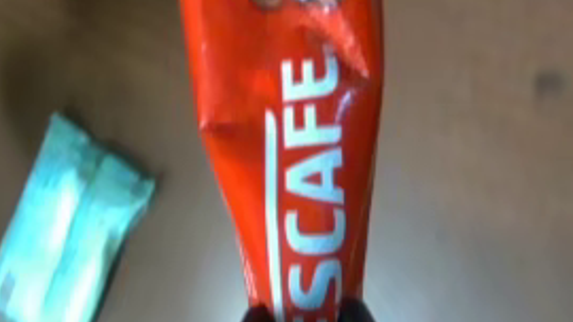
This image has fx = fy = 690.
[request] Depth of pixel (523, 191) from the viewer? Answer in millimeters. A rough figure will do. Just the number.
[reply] 349
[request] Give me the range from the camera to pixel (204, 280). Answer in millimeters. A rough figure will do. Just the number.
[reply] 406
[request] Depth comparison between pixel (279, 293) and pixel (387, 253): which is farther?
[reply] pixel (387, 253)
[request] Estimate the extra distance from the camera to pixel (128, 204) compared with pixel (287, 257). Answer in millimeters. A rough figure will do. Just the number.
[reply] 315
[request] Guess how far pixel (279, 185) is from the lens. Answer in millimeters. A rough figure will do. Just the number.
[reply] 81
